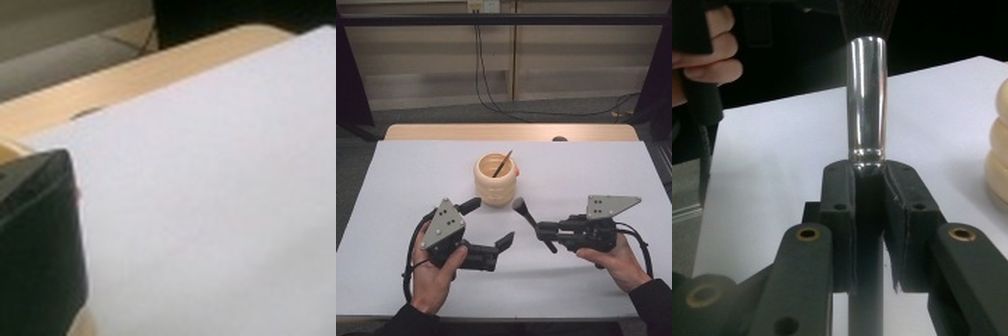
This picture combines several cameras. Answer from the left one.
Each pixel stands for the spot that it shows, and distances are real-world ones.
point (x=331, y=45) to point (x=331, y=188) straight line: 249 millimetres
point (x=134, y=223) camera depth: 404 millimetres
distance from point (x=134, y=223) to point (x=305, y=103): 188 millimetres
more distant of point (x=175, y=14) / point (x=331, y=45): point (x=175, y=14)
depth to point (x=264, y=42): 691 millimetres
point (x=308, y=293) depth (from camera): 339 millimetres
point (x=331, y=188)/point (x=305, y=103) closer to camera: point (x=331, y=188)
